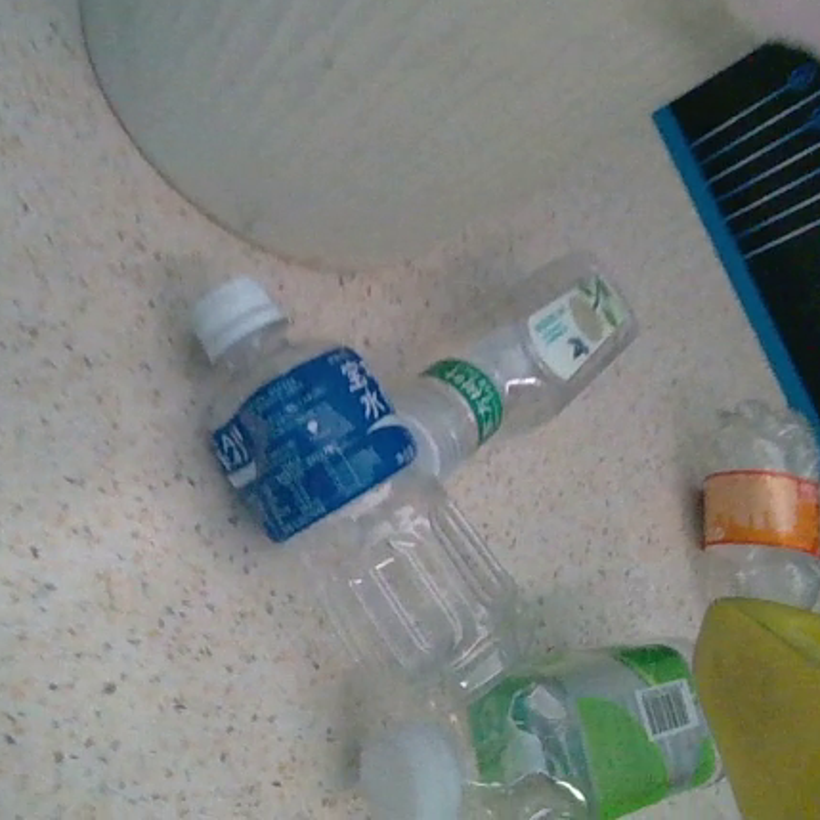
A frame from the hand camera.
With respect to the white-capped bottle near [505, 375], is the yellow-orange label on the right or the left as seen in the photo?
right
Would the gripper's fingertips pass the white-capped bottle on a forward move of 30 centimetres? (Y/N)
Y
